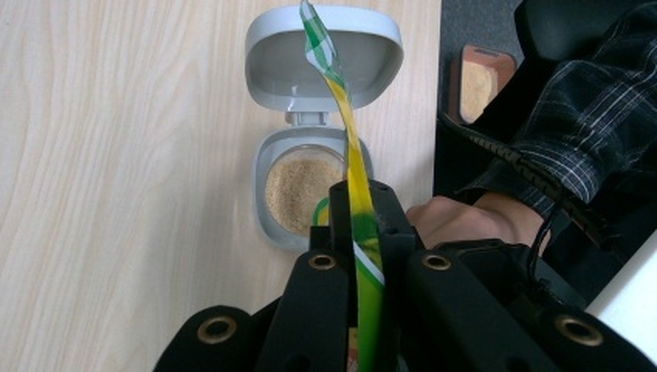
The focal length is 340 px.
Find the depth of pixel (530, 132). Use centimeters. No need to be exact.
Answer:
30 centimeters
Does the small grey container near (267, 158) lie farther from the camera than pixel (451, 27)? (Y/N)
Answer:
N
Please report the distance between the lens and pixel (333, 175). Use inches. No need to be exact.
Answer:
9 inches
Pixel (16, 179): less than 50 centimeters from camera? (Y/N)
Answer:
Y
